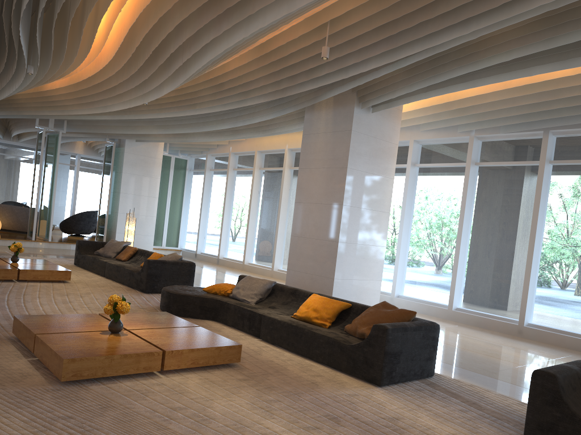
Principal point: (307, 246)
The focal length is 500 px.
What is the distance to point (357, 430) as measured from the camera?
11.7 ft

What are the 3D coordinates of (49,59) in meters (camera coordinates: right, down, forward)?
(-4.56, -3.30, 8.86)

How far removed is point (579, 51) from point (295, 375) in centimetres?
457

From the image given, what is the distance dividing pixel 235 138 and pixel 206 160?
12.7ft

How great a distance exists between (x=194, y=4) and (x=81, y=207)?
1849 centimetres

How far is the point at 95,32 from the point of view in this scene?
7552mm

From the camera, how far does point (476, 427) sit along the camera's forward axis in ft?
12.8

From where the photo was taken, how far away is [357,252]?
8.74 m

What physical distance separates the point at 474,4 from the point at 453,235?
222 inches

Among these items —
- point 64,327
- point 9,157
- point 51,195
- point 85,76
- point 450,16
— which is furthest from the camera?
point 9,157

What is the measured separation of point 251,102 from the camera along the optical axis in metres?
8.98

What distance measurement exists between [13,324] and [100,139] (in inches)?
506

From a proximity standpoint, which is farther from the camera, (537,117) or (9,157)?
(9,157)

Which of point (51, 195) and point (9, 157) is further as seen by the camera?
point (9, 157)

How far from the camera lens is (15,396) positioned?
3.47 meters

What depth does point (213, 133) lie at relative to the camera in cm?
1327

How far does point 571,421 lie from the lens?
11.2ft

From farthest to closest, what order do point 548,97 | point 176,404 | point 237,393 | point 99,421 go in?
point 548,97
point 237,393
point 176,404
point 99,421

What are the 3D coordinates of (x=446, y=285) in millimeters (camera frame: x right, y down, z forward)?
(2716, 761, 9878)

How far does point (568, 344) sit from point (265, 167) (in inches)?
361

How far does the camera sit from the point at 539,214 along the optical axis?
843 centimetres

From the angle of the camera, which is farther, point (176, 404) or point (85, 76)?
point (85, 76)

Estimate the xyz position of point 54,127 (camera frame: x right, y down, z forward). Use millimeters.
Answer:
(-7653, -3606, 15176)
